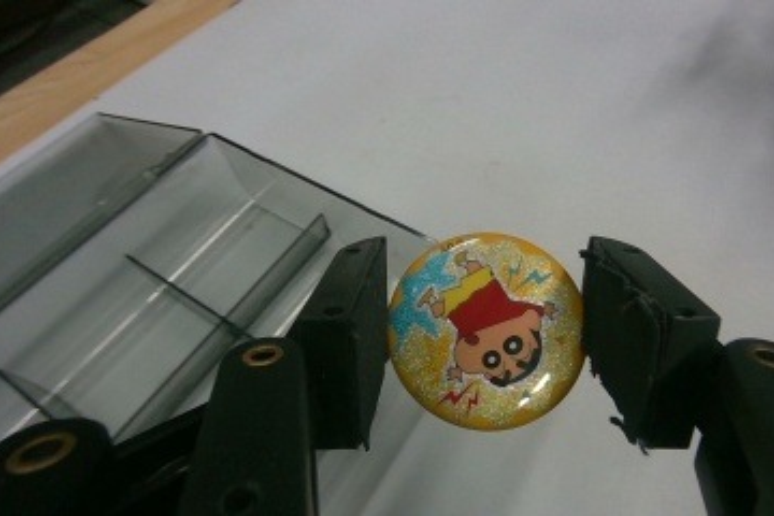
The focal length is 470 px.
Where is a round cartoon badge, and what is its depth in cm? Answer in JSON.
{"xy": [484, 306], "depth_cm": 9.0}
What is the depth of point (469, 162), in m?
0.256
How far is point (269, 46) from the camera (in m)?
0.321
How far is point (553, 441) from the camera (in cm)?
17.7
